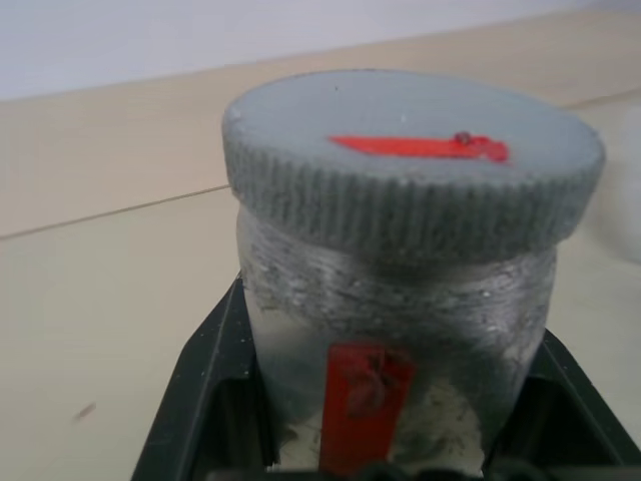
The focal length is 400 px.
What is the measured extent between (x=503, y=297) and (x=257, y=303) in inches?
1.40

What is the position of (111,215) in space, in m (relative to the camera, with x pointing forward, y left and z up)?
(0.255, 0.137, 0.017)

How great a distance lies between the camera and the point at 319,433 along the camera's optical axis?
6.0 centimetres

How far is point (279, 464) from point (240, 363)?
0.022 m

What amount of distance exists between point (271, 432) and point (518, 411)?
0.136 ft

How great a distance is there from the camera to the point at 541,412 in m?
0.064

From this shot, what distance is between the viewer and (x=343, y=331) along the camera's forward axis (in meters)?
0.055

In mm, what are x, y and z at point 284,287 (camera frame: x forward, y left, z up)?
(56, 5, -6)

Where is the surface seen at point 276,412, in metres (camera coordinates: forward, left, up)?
(0.064, 0.007, -0.028)

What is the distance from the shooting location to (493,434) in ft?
0.211

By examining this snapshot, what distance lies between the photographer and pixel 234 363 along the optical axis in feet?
0.201

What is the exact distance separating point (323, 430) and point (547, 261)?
0.042 metres

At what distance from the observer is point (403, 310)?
5.4 cm

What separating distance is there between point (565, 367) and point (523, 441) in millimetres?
14

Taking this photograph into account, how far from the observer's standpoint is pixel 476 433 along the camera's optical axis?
6.2cm

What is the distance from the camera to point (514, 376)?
6.0 centimetres

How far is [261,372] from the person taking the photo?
0.063 meters
